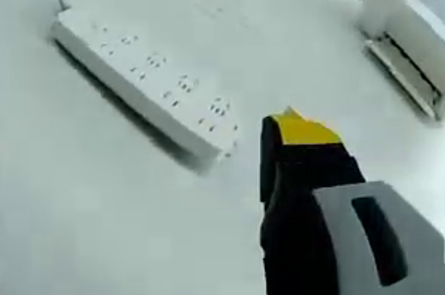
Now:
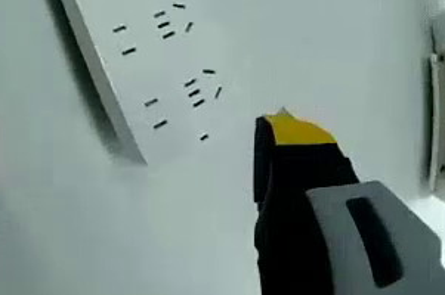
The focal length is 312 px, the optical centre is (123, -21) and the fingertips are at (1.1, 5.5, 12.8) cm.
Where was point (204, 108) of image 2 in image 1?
[226, 115]
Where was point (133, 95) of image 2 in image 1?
[190, 120]
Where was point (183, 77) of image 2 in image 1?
[208, 105]
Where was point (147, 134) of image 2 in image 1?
[209, 135]
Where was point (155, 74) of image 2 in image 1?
[194, 108]
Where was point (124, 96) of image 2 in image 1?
[187, 122]
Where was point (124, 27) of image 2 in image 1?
[167, 93]
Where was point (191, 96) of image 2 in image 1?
[216, 112]
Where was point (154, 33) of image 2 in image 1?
[182, 91]
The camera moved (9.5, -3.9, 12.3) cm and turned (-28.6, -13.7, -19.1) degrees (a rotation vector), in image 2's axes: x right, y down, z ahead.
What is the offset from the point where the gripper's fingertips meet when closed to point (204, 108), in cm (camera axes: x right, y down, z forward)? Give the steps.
Match in image 1: (226, 115)
Lens distortion: too large to triangulate
Estimated depth ≈ 15.7 cm
Right of the camera ≈ 4.5 cm
Down from the camera ≈ 7.1 cm
From the fingertips = (right, down, depth) − fingertips = (4.5, 7.1, 15.7) − (1.1, 5.5, 12.8) = (3.4, 1.6, 2.9) cm
Between the fingers? no
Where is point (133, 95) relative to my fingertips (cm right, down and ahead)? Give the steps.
Match in image 1: (190, 120)
Lens distortion: too large to triangulate
Estimated depth ≈ 14.8 cm
Right of the camera ≈ 0.5 cm
Down from the camera ≈ 5.8 cm
From the fingertips = (right, down, depth) − fingertips = (0.5, 5.8, 14.8) − (1.1, 5.5, 12.8) = (-0.6, 0.3, 2.0) cm
Between the fingers? no
